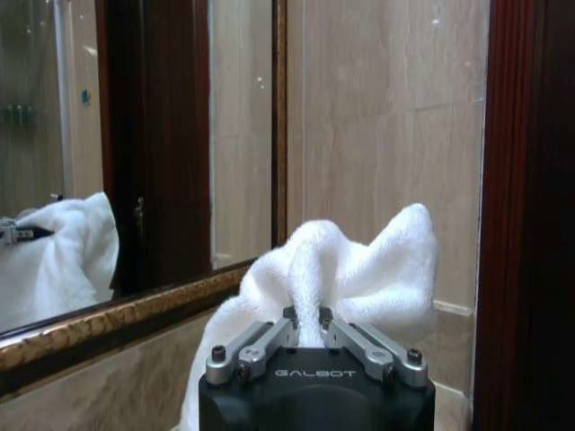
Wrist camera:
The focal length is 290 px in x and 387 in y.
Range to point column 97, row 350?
The camera is separated from point column 97, row 350 by 15.0in.

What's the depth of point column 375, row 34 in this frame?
Looking through the camera, point column 375, row 34 is about 25.7in away.

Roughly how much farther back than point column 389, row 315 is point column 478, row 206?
Taking point column 389, row 315 as the reference, point column 478, row 206 is farther away by 12.5in.

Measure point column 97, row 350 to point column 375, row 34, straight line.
Between point column 97, row 350 and point column 375, row 34, the distance is 26.8in.

